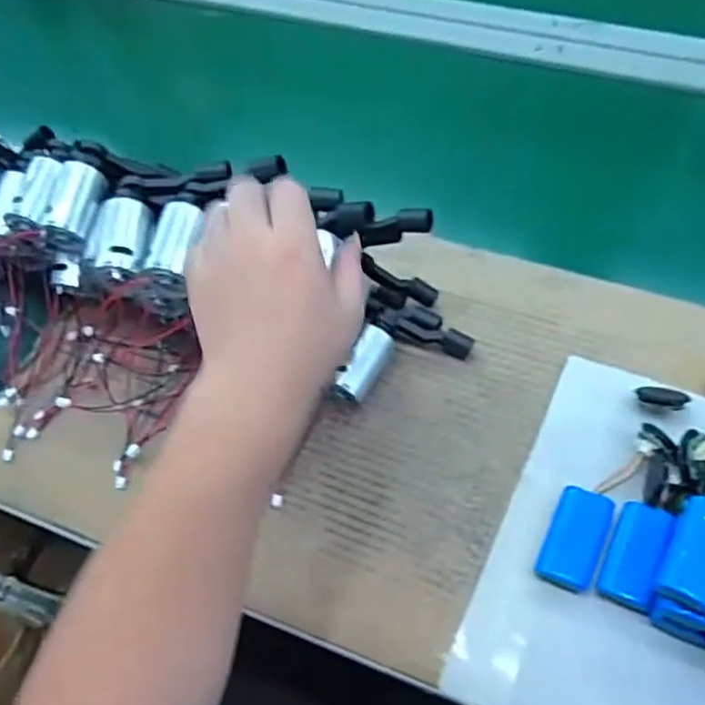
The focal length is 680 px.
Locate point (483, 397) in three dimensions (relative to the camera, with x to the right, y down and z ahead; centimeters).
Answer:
(10.3, 3.6, 52.6)

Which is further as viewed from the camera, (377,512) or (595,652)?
(377,512)

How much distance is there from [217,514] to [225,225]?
0.523 feet

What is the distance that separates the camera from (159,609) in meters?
0.329

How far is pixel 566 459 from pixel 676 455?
0.074 metres

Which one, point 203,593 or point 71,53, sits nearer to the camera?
point 203,593

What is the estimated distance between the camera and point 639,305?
560 mm

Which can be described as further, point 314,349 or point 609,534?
point 609,534

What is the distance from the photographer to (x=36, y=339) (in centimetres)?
59.9

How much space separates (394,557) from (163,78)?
0.752 m

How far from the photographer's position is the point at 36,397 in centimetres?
57.1

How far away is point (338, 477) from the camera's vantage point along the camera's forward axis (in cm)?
50.1

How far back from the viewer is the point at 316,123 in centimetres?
91.7

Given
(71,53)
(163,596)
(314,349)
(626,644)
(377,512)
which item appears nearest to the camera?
(163,596)

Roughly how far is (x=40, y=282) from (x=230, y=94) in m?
0.435

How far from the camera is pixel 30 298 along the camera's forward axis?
0.593 m

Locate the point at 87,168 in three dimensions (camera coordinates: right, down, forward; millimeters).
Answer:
(-205, -140, 555)

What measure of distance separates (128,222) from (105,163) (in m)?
0.088

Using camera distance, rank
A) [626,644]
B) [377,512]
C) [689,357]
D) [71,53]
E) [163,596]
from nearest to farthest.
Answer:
[163,596]
[626,644]
[377,512]
[689,357]
[71,53]

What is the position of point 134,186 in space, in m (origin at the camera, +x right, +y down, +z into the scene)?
(-0.159, -0.119, 0.520)

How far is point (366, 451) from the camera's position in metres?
0.512

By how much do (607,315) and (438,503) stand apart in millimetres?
217

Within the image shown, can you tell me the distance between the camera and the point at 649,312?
556 millimetres
